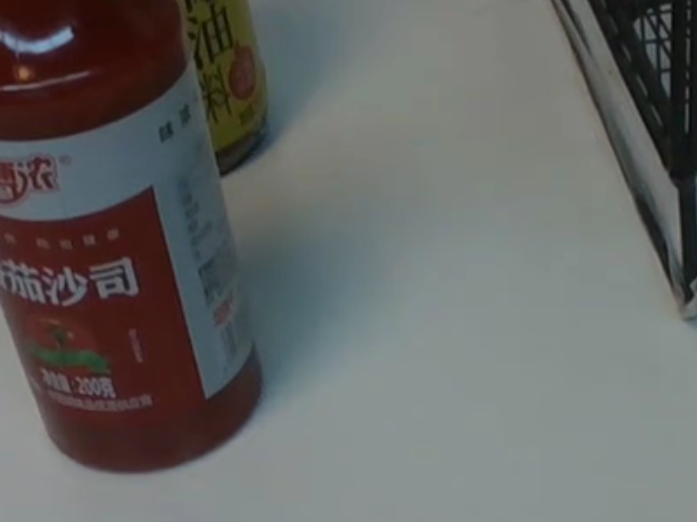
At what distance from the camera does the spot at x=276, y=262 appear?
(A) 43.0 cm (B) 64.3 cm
A
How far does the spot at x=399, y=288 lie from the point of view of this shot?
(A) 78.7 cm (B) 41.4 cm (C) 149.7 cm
B
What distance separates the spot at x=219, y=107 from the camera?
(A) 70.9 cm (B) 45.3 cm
B
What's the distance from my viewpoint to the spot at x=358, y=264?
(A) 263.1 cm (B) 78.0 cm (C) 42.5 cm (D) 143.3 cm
C
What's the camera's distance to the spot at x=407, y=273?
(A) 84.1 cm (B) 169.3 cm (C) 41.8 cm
C
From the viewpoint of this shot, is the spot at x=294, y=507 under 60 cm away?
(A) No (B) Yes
B
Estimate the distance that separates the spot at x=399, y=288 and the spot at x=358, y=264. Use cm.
1.6 cm
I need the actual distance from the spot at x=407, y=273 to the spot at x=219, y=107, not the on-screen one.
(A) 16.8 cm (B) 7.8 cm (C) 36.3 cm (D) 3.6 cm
B
